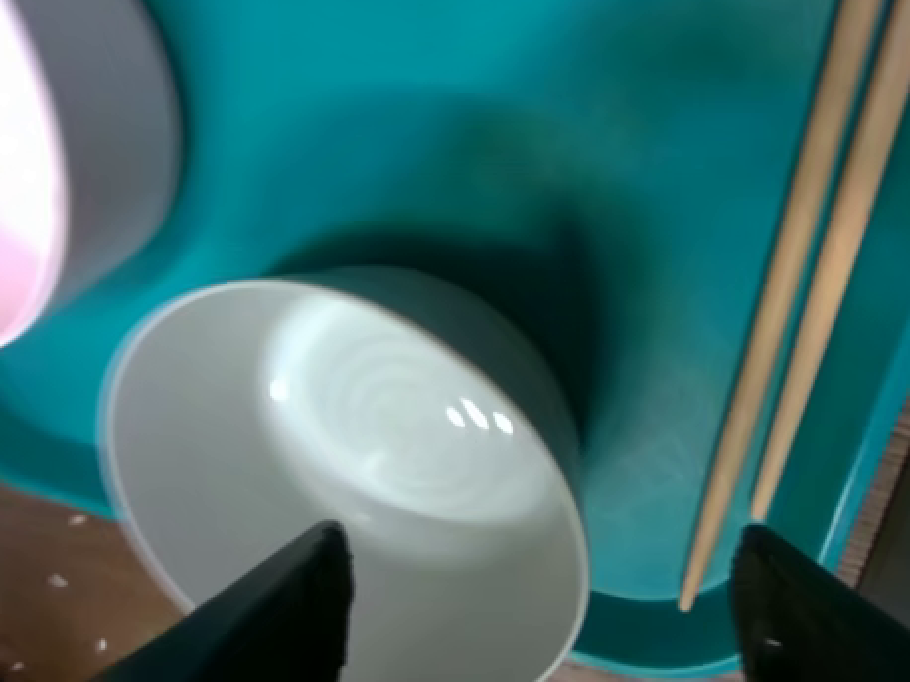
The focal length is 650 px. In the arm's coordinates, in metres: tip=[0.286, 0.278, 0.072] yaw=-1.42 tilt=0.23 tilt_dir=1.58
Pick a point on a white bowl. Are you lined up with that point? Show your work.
White bowl: pixel (352, 404)
Going straight down, the gripper lands at: (609, 347)
Gap right in the image ≈ -0.074 m
Gap up in the image ≈ -0.026 m
Image right, in the arm's axes = (cos(yaw), sin(yaw)) = (cos(-1.42), sin(-1.42)) = (0.150, -0.989)
Image up, in the arm's axes = (-sin(yaw), cos(yaw)) = (0.989, 0.150)
Move = gap right · image right + gap up · image up = -0.074 · (0.150, -0.989) + (-0.026) · (0.989, 0.150) = (-0.037, 0.069) m
Goal = tip + move = (0.286, 0.278) + (-0.037, 0.069) = (0.249, 0.347) m
Length of the move = √((-0.037)² + 0.069²) = 0.078 m
Lined up (within 0.02 m)? 0.078 ≥ 0.02, so no
